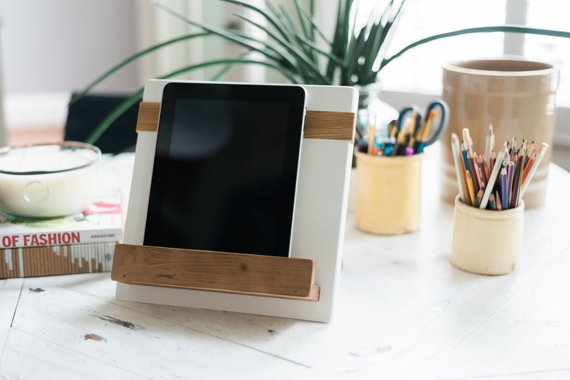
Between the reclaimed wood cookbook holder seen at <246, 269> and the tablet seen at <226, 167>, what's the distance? 0.153 meters
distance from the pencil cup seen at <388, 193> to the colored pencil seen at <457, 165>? 0.146 meters
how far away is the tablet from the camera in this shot 1.148 meters
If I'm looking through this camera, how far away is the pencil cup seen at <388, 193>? 1.339 meters
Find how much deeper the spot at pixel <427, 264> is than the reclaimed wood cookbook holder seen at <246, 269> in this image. 0.173 meters
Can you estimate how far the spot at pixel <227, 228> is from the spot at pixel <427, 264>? 0.328 meters
